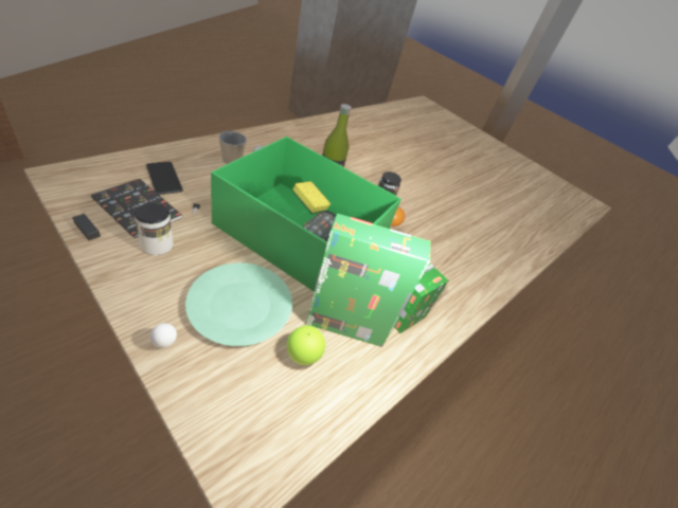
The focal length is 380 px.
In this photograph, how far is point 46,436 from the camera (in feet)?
3.777

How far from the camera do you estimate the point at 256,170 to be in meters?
1.101

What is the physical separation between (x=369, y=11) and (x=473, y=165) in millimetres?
1517

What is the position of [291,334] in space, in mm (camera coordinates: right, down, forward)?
(-98, 169, 796)

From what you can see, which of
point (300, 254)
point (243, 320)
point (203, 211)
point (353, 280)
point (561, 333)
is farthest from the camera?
point (561, 333)

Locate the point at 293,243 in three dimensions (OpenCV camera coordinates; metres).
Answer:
(-0.107, -0.024, 0.912)

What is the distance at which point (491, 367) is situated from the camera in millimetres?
1684

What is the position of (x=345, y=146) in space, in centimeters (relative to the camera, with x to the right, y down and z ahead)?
(2.0, -31.8, 113.0)

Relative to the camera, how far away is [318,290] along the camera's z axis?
0.803 meters

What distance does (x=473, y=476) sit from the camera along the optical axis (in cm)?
133.9

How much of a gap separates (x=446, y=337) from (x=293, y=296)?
0.394 metres

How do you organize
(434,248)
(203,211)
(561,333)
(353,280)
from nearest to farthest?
(353,280) < (203,211) < (434,248) < (561,333)

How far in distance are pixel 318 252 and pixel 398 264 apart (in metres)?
0.234

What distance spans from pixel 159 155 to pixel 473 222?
3.521ft

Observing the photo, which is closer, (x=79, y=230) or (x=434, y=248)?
(x=79, y=230)

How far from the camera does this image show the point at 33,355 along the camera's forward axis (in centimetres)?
130.8

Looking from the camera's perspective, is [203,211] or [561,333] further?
[561,333]

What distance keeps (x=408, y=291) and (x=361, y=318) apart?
13.7 centimetres

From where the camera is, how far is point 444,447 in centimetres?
139.1

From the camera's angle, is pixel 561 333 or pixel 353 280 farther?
pixel 561 333

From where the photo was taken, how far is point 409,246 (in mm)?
708

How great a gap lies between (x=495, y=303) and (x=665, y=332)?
172.5 centimetres

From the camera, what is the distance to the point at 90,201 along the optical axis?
40.16 inches
